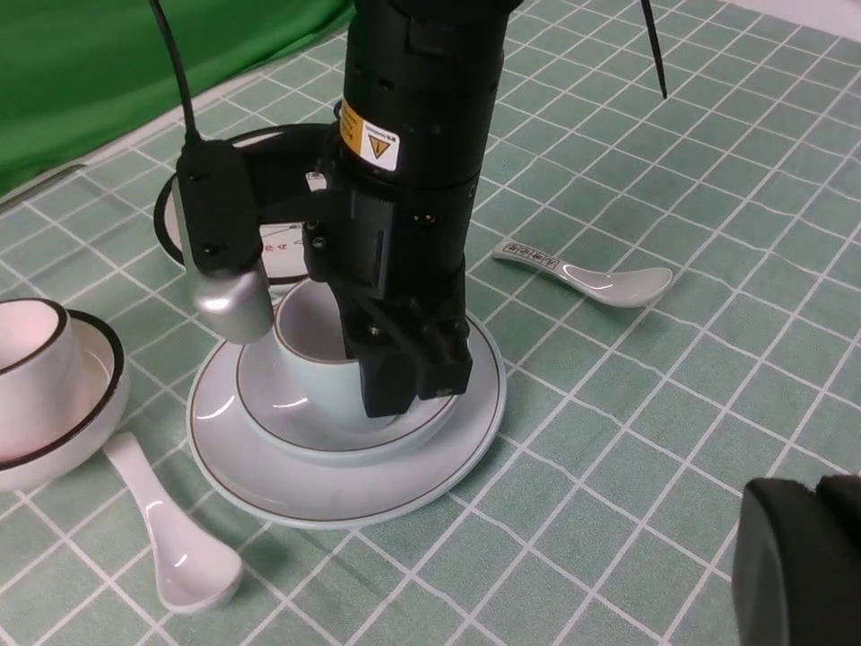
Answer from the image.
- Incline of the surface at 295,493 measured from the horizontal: 20°
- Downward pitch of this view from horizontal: 46°
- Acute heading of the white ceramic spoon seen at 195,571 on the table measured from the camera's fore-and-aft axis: 39°
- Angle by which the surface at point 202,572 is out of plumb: 70°
